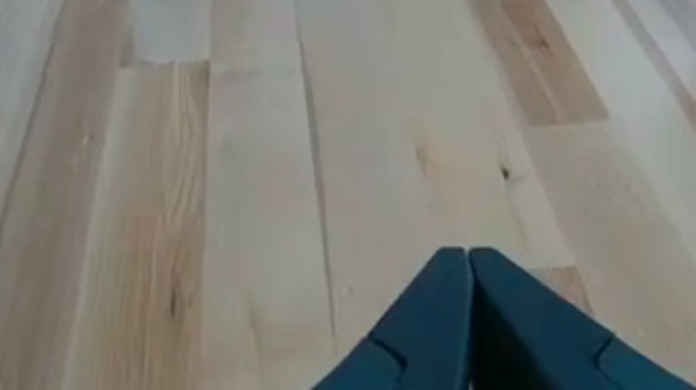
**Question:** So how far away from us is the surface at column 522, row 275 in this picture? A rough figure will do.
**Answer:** The depth is 9 cm.

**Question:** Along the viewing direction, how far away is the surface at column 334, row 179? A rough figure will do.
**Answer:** The camera is 31 cm from the surface at column 334, row 179.

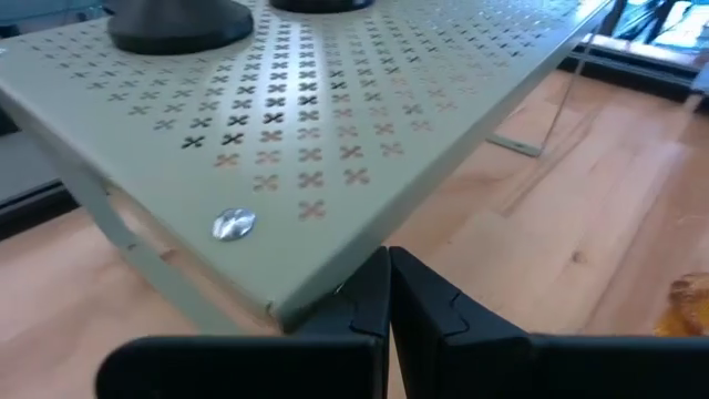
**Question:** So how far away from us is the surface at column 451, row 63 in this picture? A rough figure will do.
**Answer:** The depth is 16 cm.

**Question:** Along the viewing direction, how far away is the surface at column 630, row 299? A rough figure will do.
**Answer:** The camera is 23 cm from the surface at column 630, row 299.

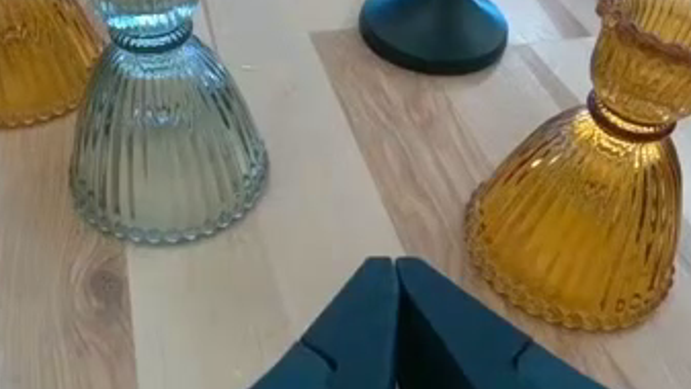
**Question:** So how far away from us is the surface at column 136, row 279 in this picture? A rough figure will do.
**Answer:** The depth is 22 cm.

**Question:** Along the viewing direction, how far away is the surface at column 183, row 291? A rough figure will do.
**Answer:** The camera is 22 cm from the surface at column 183, row 291.

